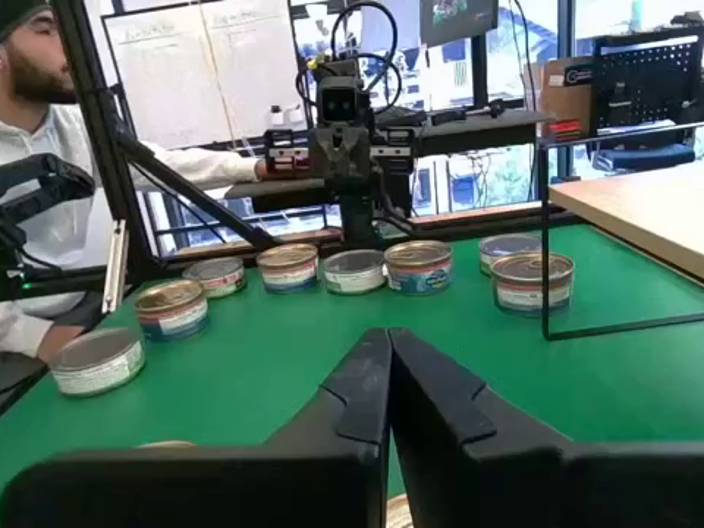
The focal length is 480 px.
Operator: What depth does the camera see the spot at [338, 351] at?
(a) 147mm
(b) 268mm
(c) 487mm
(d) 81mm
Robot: c
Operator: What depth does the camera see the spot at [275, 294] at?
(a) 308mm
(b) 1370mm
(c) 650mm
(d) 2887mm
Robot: c
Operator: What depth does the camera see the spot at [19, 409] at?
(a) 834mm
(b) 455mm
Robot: b
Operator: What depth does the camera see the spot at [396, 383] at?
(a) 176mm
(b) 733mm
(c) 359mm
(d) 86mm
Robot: d
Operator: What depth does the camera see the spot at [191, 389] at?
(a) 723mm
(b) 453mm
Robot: b
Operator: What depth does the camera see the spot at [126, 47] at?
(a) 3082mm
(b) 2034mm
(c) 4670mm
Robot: b
